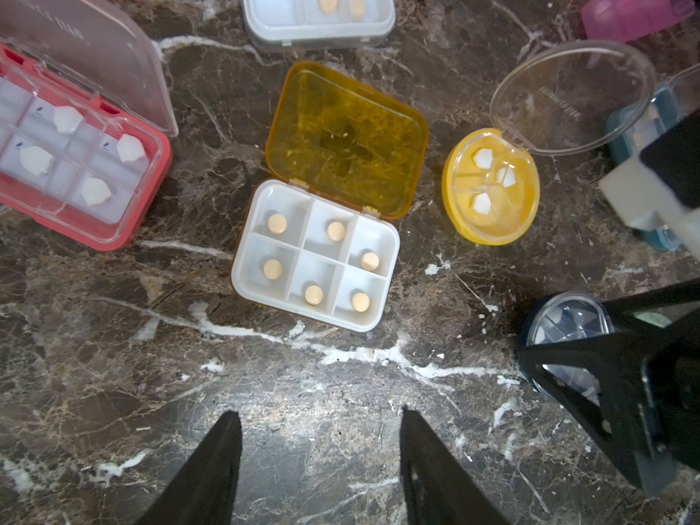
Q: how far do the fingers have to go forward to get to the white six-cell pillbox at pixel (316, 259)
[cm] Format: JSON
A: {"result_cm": 10.4}
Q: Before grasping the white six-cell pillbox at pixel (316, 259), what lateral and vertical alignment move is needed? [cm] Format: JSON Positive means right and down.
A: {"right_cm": -0.1, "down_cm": -0.6}
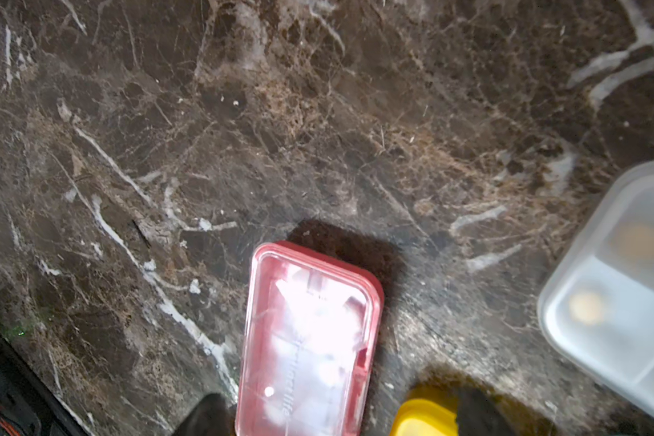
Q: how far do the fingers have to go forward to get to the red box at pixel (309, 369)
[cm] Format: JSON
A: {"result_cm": 6.4}
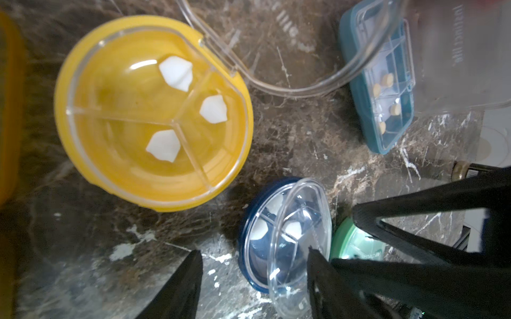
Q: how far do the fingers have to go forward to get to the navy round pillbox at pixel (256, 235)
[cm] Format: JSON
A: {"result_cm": 2.0}
